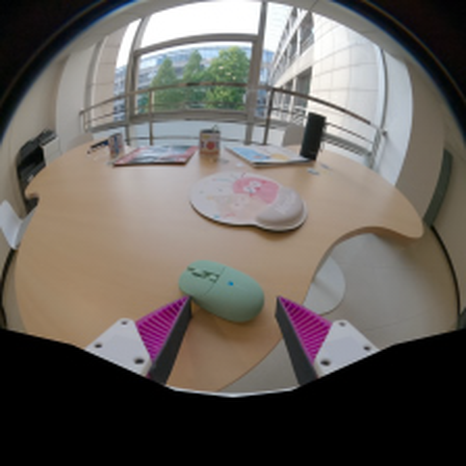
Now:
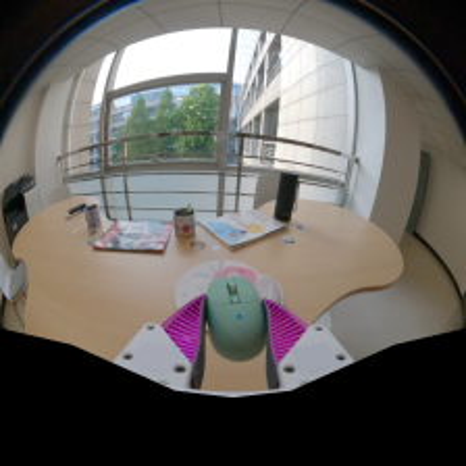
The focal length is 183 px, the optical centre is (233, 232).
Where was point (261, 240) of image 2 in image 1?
[285, 165]
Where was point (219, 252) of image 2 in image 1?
[242, 168]
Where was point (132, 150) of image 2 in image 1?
[159, 99]
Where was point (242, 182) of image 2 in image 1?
[270, 133]
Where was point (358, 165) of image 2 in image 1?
[386, 138]
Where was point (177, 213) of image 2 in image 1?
[203, 132]
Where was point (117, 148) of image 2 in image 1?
[143, 100]
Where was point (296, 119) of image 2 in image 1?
[327, 88]
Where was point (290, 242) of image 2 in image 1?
[314, 173]
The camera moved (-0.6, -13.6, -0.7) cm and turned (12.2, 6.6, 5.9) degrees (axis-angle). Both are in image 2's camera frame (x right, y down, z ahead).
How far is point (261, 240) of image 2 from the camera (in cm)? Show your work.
In image 1: (285, 165)
Lens distortion: too large to triangulate
Estimated depth ≈ 62.7 cm
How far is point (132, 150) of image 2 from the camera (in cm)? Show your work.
In image 1: (159, 99)
Lens distortion: too large to triangulate
Estimated depth ≈ 168.6 cm
